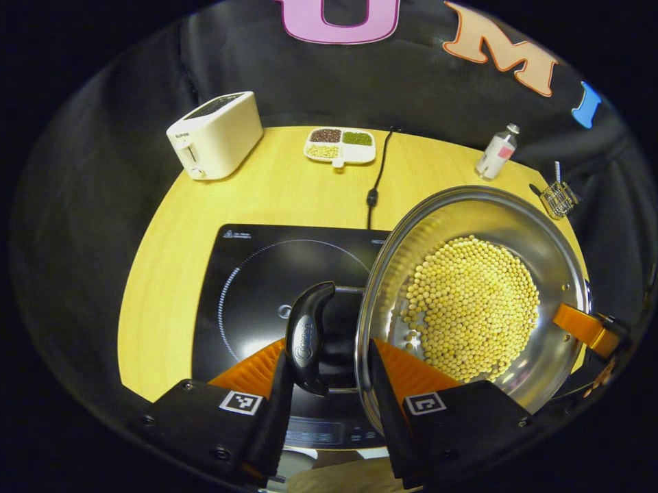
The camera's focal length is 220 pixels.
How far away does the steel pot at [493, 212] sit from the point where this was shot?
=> roughly 167 mm
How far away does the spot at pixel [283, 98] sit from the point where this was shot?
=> roughly 431 mm
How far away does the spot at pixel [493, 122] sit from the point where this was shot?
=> roughly 367 mm
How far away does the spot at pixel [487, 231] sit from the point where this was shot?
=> roughly 186 mm
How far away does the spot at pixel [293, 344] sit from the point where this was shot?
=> roughly 112 mm
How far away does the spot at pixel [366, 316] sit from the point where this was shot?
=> roughly 124 mm
